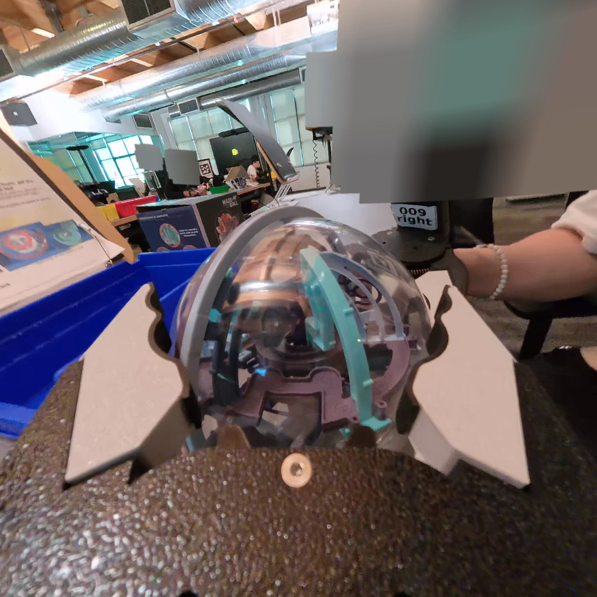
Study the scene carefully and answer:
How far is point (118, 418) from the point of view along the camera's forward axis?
6.3 centimetres

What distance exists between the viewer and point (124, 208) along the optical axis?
191.0 cm

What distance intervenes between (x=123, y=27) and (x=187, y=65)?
2.280m

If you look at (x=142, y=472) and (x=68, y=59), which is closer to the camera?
(x=142, y=472)

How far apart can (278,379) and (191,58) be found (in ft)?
22.781

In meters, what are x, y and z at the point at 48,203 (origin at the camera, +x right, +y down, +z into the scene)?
(-0.405, -0.153, 0.405)

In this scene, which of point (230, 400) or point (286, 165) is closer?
point (230, 400)

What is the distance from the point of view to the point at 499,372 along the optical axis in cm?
7.6

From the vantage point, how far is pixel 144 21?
9.407 feet

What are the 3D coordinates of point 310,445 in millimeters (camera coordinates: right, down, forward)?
(5, 67, 113)

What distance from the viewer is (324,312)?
0.379 ft

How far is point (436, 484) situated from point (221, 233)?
0.608 m

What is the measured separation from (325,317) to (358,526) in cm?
7.9

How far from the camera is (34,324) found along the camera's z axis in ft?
1.059

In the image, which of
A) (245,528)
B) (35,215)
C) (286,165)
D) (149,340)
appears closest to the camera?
(245,528)

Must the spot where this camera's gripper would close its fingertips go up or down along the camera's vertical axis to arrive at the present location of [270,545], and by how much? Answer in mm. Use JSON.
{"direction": "down", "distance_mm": 55}

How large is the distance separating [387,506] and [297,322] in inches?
3.07

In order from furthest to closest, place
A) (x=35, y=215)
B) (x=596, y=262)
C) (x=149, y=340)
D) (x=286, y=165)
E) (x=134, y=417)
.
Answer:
(x=286, y=165)
(x=35, y=215)
(x=596, y=262)
(x=149, y=340)
(x=134, y=417)

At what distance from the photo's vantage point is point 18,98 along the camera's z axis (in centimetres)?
491.0

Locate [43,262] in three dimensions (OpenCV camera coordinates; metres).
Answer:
(-0.371, -0.053, 0.364)

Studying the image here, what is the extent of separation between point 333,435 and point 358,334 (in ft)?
0.157

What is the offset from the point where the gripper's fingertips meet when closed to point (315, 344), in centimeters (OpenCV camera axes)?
(0.8, 3.6, -3.5)

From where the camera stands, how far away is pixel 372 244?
145mm

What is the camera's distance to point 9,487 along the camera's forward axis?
51 millimetres

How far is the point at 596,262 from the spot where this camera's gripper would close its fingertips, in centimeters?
38.3

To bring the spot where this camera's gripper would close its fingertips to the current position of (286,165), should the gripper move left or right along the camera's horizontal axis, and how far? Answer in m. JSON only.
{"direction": "left", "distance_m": 0.067}

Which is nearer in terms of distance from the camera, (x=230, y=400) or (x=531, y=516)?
(x=531, y=516)
